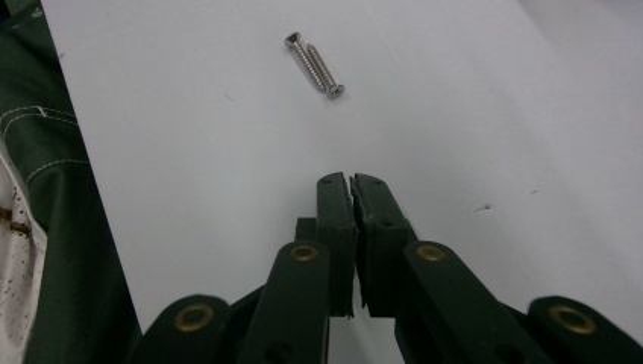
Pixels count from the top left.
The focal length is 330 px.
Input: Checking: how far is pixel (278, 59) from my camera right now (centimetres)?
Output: I'd say 12.9cm.
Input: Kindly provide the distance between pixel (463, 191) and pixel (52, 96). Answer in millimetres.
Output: They're about 226mm apart.
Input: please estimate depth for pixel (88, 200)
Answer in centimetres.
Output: Depth: 16.4cm.
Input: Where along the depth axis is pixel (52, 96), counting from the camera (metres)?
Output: 0.190m.
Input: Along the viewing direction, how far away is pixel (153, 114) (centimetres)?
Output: I'd estimate 12.5cm.
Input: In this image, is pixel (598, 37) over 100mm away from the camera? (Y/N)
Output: Y
